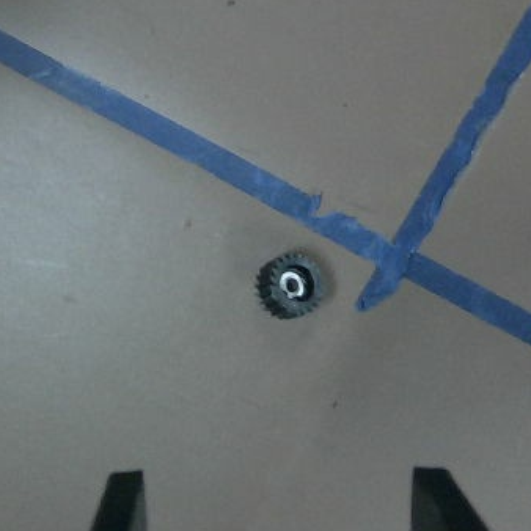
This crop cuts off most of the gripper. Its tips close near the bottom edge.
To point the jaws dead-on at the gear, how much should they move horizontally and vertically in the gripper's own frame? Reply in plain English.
To aim the arm at the gear, jog it 12mm to the right and 30mm up.

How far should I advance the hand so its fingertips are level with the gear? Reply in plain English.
The remaining forward travel before the fingers are even with the gear is 102mm.

